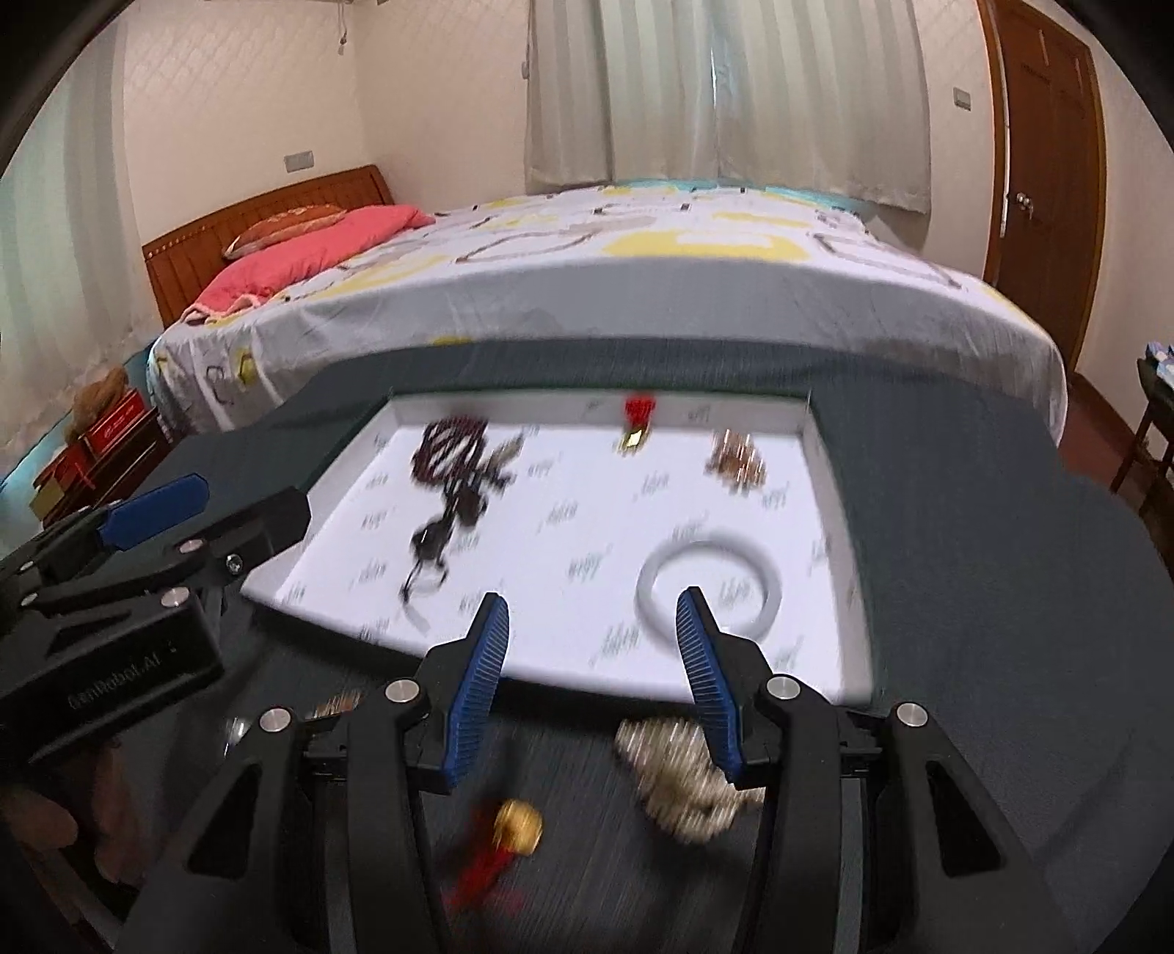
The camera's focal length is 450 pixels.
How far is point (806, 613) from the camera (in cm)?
18.9
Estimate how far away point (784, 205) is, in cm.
101.0
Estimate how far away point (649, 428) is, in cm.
30.2
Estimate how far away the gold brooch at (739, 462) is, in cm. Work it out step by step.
Physical span ≈ 3.3 cm
Endpoints: (729, 486), (750, 436)
Apparent span = √((750 − 729)² + (486 − 436)²) = 54 px
Depth = focal length × physical span / apparent span = 450 × 3.3 / 54 = 27.5 cm
